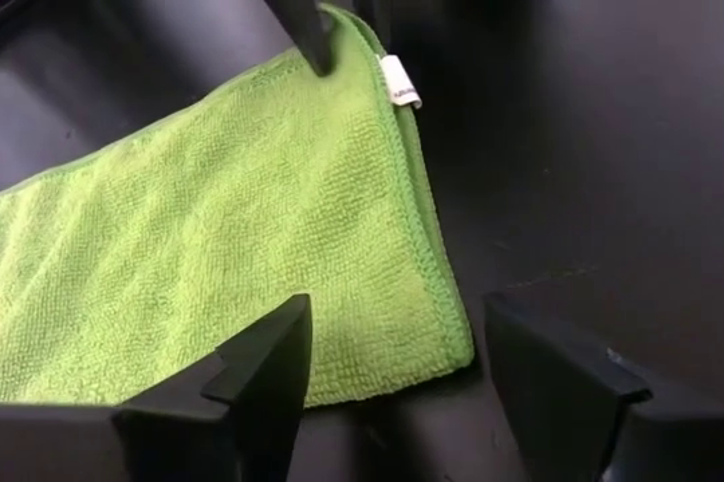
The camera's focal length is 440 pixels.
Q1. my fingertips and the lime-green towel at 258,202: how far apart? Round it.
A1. 8cm

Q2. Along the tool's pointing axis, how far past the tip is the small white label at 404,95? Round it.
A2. 7cm

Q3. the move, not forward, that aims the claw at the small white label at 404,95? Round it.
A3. right: 1cm and up: 5cm

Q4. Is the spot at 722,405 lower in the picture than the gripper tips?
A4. yes

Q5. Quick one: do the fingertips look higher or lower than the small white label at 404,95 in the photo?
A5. lower

